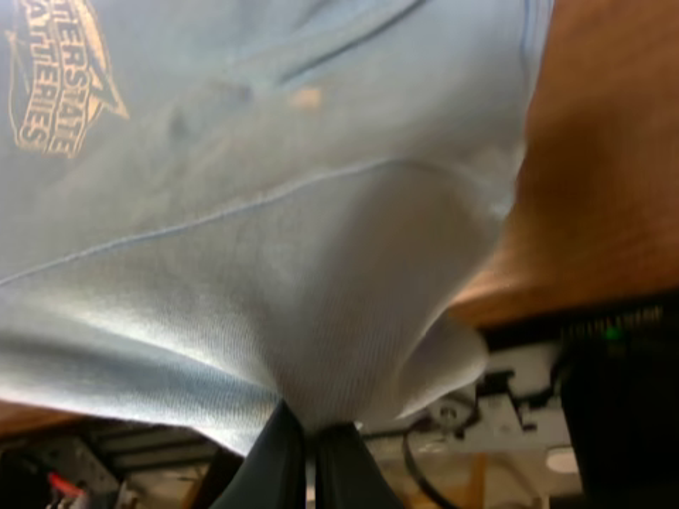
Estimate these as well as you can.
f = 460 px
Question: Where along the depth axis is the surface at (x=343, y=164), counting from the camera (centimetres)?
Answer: approx. 21.1cm

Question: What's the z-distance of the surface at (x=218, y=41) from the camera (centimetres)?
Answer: approx. 20.3cm

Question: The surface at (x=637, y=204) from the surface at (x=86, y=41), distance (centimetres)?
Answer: approx. 27.1cm

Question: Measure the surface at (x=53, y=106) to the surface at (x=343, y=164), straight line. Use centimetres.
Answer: approx. 15.6cm

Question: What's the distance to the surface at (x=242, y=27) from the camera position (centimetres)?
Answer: approx. 20.0cm

